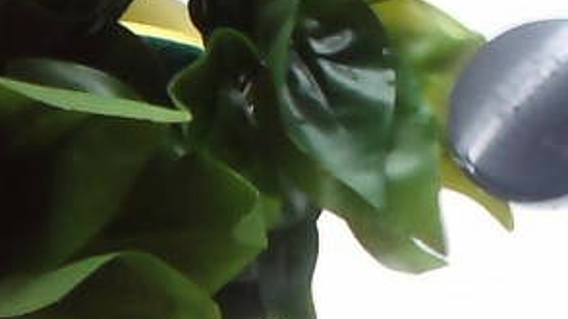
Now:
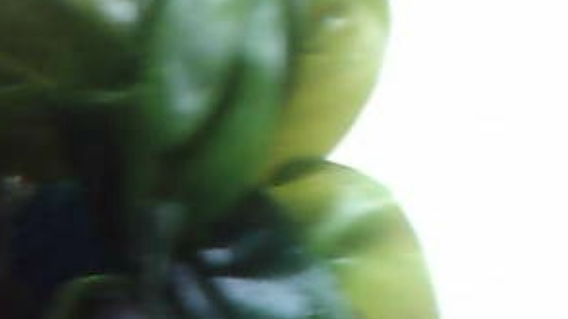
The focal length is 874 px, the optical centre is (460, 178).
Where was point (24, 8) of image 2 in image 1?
out of view
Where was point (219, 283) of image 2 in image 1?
[323, 65]
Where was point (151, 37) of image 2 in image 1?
out of view
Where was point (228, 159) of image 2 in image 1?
out of view
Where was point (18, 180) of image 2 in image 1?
out of view
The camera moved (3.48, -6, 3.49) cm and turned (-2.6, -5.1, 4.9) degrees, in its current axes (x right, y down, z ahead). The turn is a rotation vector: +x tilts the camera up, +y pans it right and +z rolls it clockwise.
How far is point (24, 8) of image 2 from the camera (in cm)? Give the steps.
Same point in image 1: out of view, so can't triangulate
Depth ≈ 19.4 cm
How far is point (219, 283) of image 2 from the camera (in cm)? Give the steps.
Same point in image 1: (323, 65)
Lens distortion: small
Without the rotation = (323, 65) rotated by (2.6, 5.1, -4.9) degrees = (390, 35)
Parallax in y = 35 - 283 = -248 px
Pixels from centre = 35 - 178 = -143 px
Depth = (focal length × move down - pixels from centre × move ahead) / parallax = (874 × (-6) - (-143) × 3.49) / (-248) = (-5244 - (-499.07)) / (-248) = -4744.93 / (-248) = 19.1 cm
